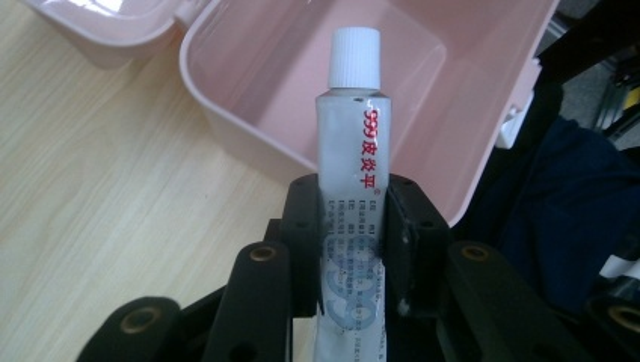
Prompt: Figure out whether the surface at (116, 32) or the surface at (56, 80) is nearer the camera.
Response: the surface at (116, 32)

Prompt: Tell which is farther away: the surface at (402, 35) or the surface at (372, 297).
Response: the surface at (402, 35)

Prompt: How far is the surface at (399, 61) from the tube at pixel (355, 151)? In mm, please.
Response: approx. 258 mm

